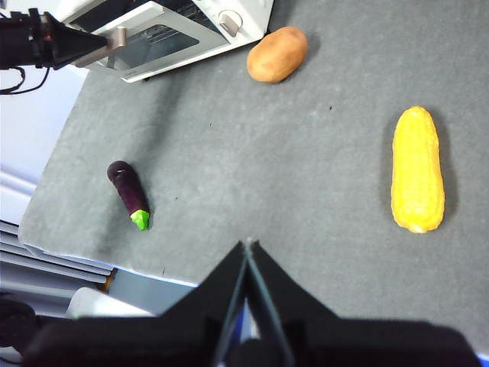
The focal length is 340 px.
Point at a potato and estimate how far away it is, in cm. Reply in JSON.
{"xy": [279, 53], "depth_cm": 47.8}
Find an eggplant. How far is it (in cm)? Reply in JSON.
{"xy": [121, 173], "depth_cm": 60.7}
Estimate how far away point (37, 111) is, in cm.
139.6
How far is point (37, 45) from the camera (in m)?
0.445
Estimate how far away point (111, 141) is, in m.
0.748
